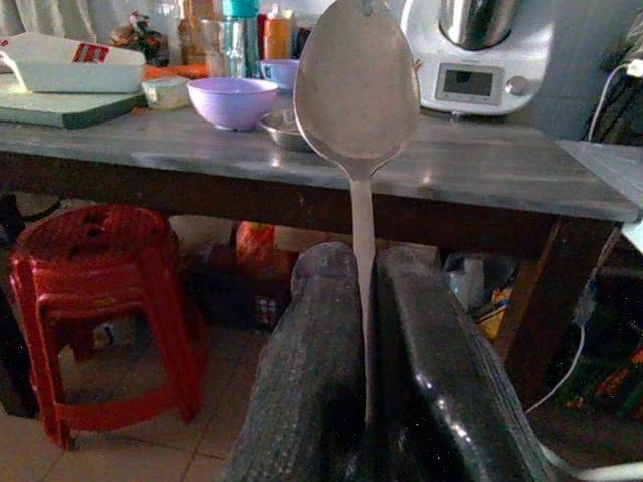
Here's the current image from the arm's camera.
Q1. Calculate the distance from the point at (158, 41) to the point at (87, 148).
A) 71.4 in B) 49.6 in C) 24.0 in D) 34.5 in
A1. C) 24.0 in

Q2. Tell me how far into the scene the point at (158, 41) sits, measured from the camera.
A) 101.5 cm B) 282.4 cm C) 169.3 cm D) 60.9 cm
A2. A) 101.5 cm

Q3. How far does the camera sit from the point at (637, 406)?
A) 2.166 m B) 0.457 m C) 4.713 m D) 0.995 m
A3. D) 0.995 m

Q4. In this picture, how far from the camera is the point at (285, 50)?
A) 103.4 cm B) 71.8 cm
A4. A) 103.4 cm

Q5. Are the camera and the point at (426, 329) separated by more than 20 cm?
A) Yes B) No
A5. B) No

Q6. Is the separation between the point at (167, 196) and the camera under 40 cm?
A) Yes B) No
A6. B) No

